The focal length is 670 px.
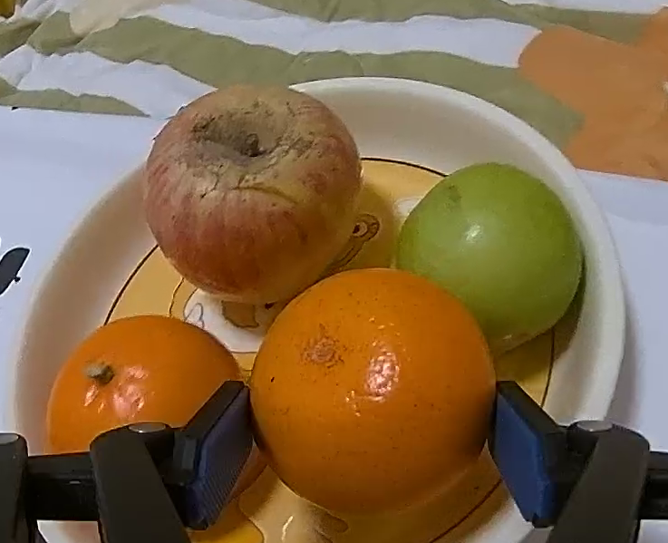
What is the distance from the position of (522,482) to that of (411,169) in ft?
0.536

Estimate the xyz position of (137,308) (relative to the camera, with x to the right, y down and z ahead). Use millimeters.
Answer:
(-76, 15, 254)

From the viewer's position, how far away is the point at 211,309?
0.246 metres

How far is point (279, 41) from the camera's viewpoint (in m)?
0.691

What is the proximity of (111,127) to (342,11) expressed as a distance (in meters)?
0.405

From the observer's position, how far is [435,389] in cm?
12.3

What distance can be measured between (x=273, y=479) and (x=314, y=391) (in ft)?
0.282

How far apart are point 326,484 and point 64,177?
0.265m

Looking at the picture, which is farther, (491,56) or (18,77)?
(18,77)

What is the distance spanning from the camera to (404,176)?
0.252m

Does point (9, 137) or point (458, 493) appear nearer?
point (458, 493)

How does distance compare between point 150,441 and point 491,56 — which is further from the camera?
point 491,56

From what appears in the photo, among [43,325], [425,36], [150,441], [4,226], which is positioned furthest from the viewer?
[425,36]

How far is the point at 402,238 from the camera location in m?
0.194

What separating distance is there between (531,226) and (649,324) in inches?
2.49

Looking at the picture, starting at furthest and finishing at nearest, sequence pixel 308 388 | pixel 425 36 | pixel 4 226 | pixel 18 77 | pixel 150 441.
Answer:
pixel 18 77 → pixel 425 36 → pixel 4 226 → pixel 308 388 → pixel 150 441

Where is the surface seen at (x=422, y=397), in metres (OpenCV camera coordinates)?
(0.016, 0.023, 0.122)

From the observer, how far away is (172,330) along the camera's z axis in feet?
0.603

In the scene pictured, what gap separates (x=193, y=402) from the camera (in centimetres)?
17.3

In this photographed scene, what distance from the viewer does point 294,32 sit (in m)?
0.694

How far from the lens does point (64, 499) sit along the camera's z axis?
0.092 meters

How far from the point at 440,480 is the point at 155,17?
777 millimetres

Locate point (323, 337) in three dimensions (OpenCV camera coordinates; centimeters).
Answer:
(-0.2, 1.3, 13.1)
